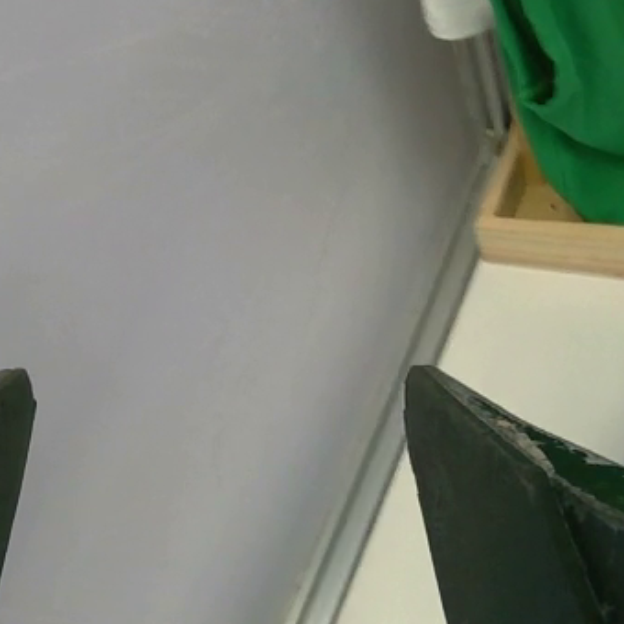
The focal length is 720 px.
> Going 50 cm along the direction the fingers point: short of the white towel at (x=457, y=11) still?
nope
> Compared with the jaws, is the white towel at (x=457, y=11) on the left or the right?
right
